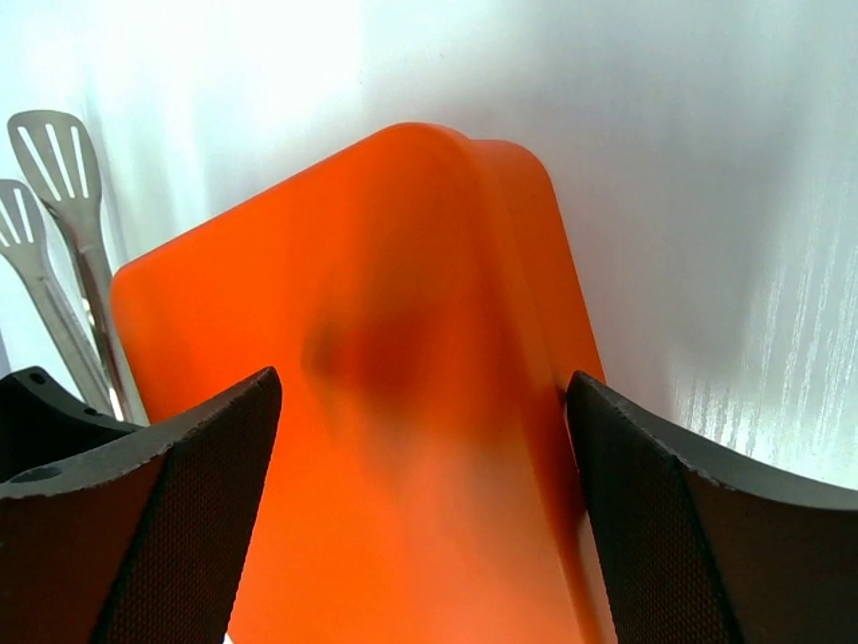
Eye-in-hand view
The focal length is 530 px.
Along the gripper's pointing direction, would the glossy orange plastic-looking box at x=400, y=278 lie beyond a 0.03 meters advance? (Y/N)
N.
